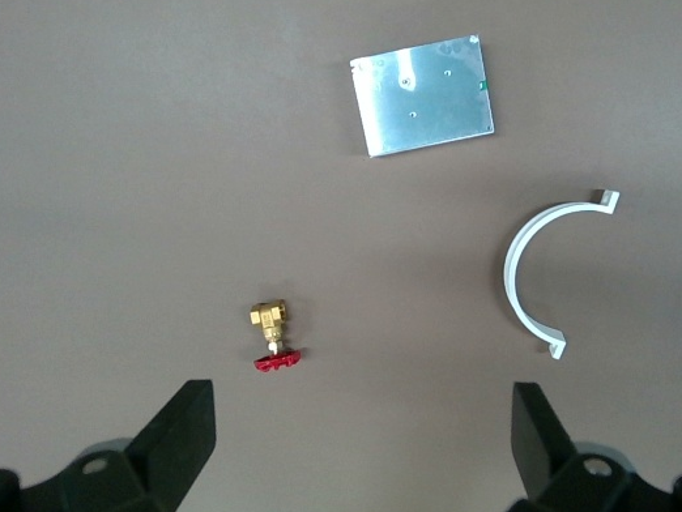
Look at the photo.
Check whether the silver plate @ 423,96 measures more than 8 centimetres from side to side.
Yes
